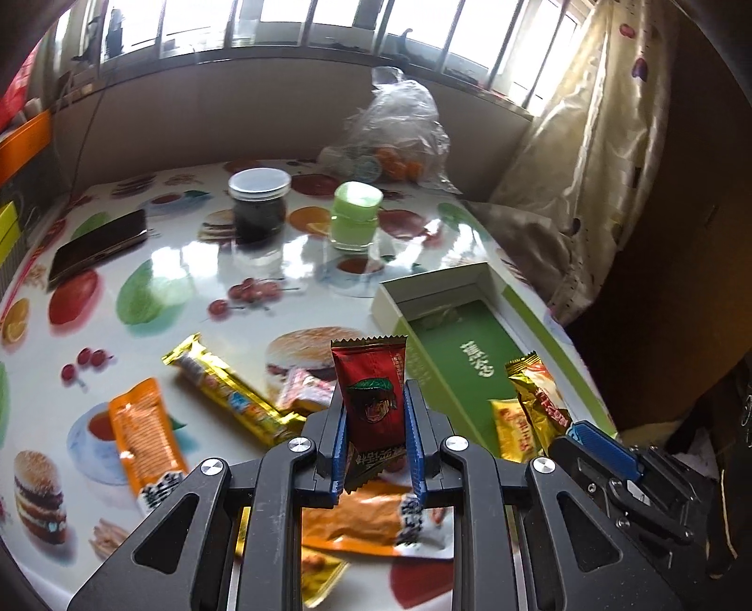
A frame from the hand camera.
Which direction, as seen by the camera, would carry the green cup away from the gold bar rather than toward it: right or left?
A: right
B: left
A
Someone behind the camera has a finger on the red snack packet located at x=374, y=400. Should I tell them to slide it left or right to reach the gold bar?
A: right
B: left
B
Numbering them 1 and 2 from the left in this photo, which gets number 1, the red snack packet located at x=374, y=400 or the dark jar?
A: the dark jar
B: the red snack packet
A
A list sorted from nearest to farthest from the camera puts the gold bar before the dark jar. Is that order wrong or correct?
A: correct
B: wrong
A
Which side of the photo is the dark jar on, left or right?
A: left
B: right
A
